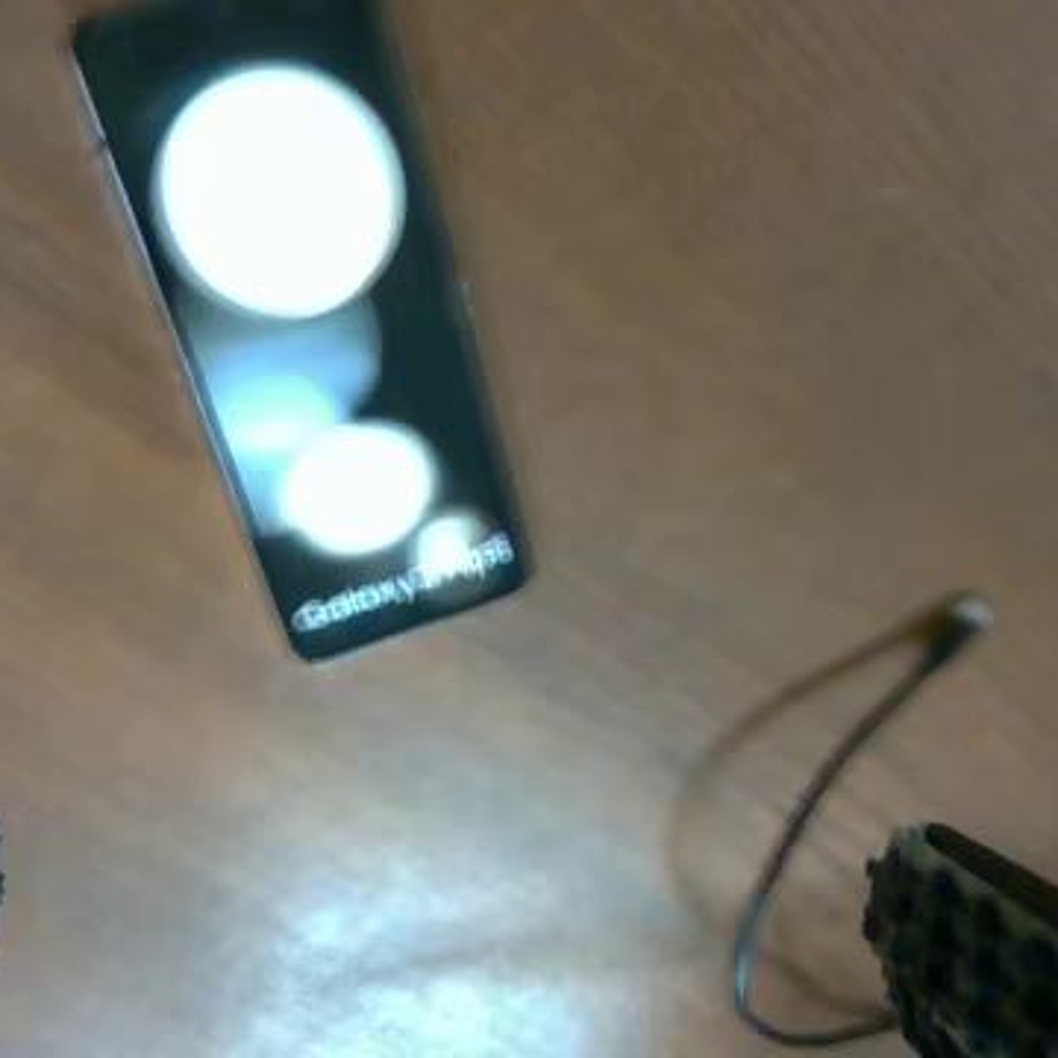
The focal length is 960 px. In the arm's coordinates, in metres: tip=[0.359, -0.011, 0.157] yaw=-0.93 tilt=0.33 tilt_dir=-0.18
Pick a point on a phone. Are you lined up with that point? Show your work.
Phone: at (248, 89)
Where the gripper would land: (296, 520)
Gap right in the image ≈ -0.008 m
Gap up in the image ≈ 0.102 m
Image right, in the arm's axes = (cos(yaw), sin(yaw)) = (cos(-0.93), sin(-0.93)) = (0.598, -0.802)
Image up, in the arm's axes = (-sin(yaw), cos(yaw)) = (0.802, 0.598)
Move = gap right * image right + gap up * image up = -0.008 * (0.598, -0.802) + 0.102 * (0.802, 0.598) = (0.077, 0.067) m
Goal = tip + move = (0.359, -0.011) + (0.077, 0.067) = (0.436, 0.056) m
Distance to move = sqrt(0.077^2 + 0.067^2) = 0.102 m
Lined up (within 0.02 m)? 0.102 >= 0.02, so no
